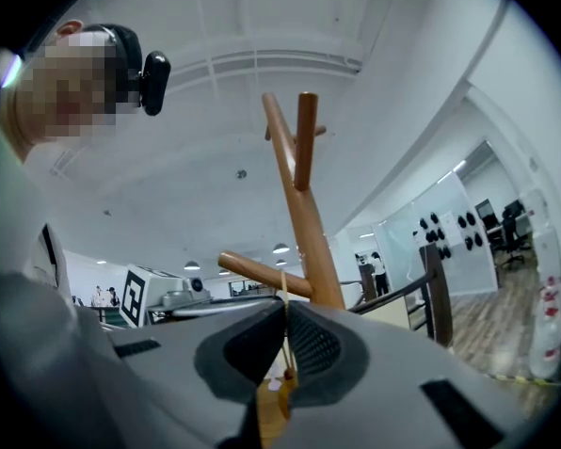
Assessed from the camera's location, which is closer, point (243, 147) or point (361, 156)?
point (361, 156)

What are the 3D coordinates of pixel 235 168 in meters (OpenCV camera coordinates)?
(-0.959, -1.187, 2.867)

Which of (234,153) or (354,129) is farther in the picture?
(234,153)

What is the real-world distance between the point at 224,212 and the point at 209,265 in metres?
3.728

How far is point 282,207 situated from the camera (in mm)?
4445

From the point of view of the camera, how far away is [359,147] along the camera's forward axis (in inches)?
69.91

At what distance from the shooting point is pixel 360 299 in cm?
210.0

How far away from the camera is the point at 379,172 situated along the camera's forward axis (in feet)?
4.992

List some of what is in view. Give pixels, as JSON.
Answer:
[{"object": "thin pale cord", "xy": [284, 287]}]

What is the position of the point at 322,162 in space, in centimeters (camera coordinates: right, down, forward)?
(96.8, -146.0, 308.4)

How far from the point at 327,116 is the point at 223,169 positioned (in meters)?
2.262

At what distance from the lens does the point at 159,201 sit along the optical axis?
9.950 ft

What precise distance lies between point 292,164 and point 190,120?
2.622 metres

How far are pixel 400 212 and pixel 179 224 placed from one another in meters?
6.507

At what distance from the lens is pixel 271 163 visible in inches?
115.16

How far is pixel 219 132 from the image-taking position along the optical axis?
206.2 cm

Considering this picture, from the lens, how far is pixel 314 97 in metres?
0.097

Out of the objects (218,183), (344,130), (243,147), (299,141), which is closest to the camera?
(299,141)
